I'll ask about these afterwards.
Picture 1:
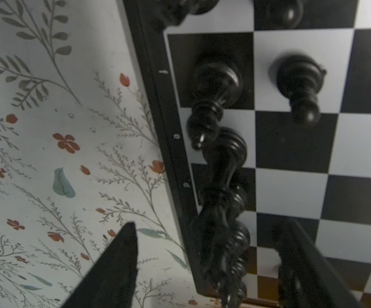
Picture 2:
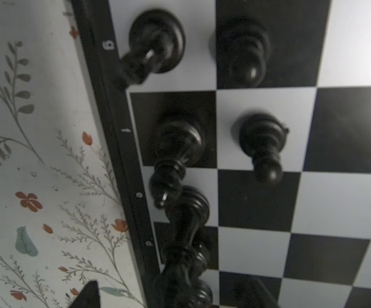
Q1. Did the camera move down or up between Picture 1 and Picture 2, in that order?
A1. up

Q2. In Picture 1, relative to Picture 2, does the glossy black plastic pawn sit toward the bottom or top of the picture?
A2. top

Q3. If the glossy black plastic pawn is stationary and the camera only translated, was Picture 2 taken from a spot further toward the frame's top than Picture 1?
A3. yes

